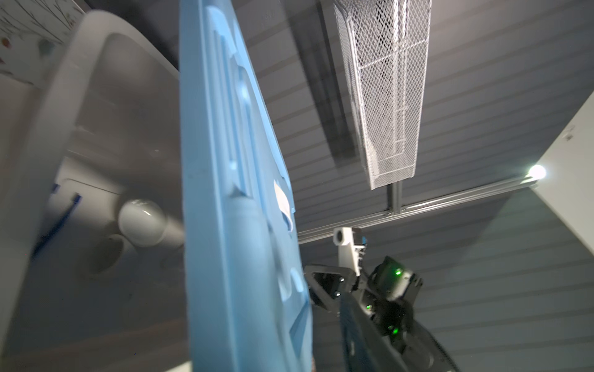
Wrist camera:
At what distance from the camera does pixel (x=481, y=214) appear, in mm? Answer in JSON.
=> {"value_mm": 787}
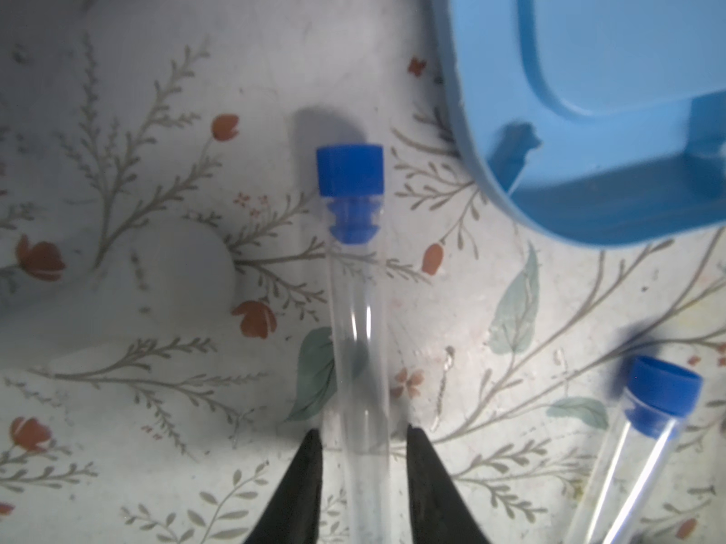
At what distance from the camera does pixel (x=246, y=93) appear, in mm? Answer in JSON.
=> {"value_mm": 72}
